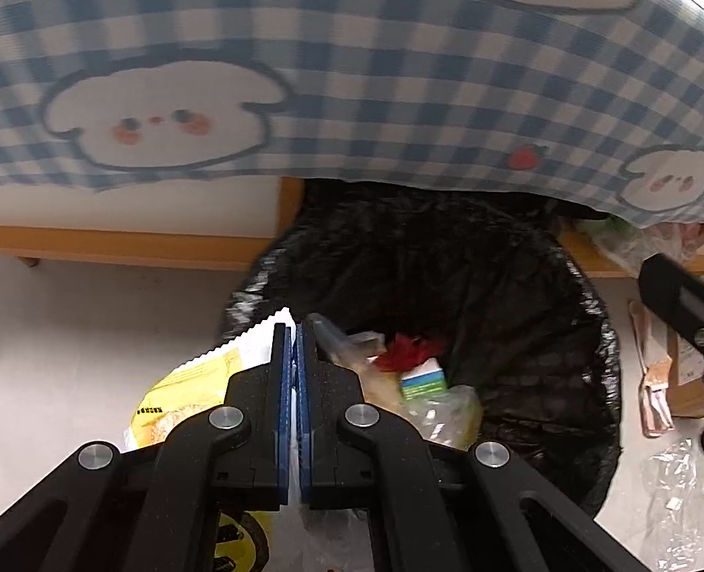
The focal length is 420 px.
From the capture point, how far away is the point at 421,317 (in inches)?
16.43

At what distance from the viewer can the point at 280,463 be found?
2.88 inches

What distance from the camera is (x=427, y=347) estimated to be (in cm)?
44.0

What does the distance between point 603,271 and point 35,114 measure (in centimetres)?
51.5

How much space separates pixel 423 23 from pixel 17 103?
18.9 centimetres

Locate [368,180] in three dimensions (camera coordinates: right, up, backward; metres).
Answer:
(0.011, 0.063, -0.245)

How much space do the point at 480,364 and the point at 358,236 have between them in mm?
204

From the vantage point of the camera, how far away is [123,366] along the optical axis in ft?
1.45

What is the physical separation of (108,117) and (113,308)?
0.37 m

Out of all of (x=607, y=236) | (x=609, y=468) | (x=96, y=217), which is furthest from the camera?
(x=607, y=236)

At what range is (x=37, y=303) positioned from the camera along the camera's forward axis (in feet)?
1.44

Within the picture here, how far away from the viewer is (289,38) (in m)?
0.14

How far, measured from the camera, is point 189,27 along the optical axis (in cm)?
12.3

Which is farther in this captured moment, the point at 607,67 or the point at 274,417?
the point at 607,67

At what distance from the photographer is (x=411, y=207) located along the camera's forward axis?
276 millimetres

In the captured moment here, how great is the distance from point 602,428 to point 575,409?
3.1 centimetres

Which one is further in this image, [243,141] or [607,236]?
[607,236]

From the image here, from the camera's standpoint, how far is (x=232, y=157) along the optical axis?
0.20 metres

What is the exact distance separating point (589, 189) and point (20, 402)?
2.094 feet

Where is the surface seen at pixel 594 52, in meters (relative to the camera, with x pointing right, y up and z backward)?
(0.115, 0.098, -0.142)

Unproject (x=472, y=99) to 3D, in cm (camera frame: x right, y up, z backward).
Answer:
(5.9, 8.4, -17.4)

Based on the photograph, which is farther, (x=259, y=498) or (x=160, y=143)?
(x=160, y=143)

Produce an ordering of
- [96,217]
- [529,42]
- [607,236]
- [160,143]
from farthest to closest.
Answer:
1. [607,236]
2. [96,217]
3. [160,143]
4. [529,42]
